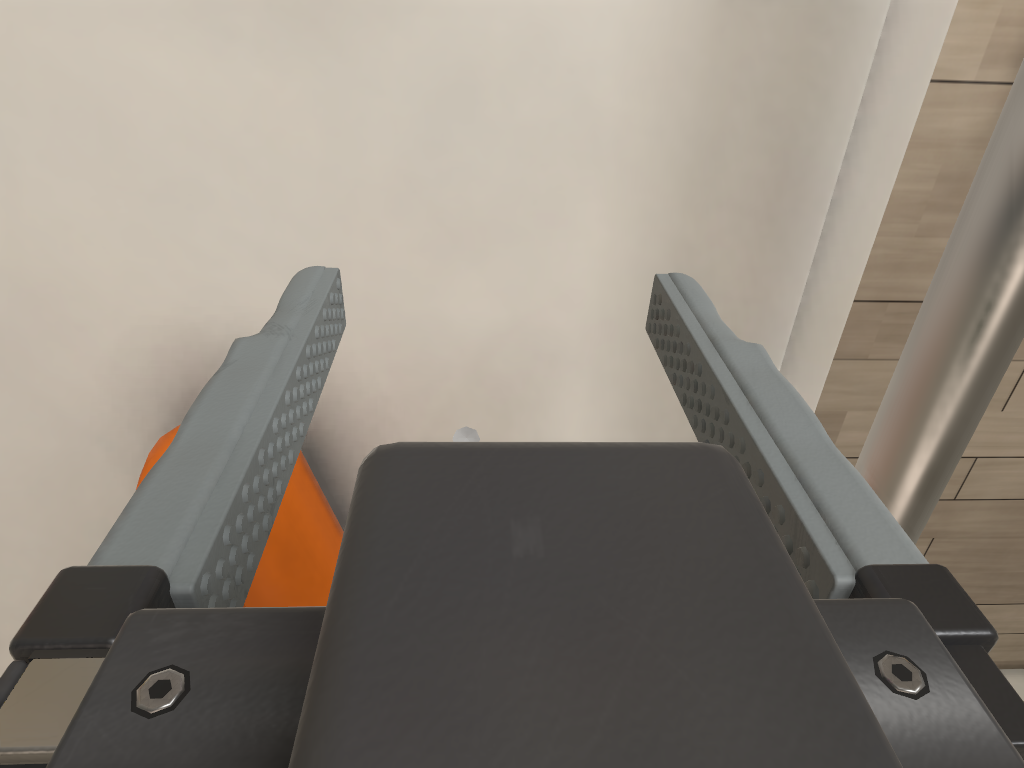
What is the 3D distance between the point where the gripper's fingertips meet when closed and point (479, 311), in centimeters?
9.0

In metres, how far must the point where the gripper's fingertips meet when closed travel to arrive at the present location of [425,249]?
0.085

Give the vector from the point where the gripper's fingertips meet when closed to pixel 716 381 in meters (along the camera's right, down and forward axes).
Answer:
(0.043, 0.022, -0.045)

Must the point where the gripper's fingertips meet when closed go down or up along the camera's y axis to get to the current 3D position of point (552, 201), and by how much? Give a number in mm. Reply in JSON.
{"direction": "up", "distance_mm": 45}

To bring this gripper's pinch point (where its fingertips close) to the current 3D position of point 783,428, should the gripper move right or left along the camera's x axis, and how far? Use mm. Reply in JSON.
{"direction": "right", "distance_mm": 50}

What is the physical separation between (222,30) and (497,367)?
0.153 m

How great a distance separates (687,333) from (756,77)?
0.420 feet

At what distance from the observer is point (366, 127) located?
0.712 feet

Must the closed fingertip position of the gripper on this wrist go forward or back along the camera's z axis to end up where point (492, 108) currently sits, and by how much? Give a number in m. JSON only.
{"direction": "forward", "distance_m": 0.049}

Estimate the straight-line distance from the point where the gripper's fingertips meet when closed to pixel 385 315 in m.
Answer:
0.100

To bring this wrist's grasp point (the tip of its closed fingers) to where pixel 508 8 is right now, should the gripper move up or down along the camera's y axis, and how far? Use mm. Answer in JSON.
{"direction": "up", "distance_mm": 97}

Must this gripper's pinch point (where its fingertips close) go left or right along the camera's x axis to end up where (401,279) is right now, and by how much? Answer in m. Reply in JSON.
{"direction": "left", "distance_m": 0.040}

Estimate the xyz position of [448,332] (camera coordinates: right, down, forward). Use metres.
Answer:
(-0.026, -0.021, 0.260)

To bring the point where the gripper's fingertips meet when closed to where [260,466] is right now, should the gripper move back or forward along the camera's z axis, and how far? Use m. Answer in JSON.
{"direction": "back", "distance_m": 0.066}

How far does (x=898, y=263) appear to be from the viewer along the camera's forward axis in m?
1.189

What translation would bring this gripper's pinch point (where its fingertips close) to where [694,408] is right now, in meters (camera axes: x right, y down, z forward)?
(0.042, 0.028, -0.035)

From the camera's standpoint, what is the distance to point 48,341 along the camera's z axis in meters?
0.254

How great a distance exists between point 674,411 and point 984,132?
3.792 ft

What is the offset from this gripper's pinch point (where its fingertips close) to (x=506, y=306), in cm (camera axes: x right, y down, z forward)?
(0.1, -0.9, 8.8)

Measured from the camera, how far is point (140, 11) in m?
0.196
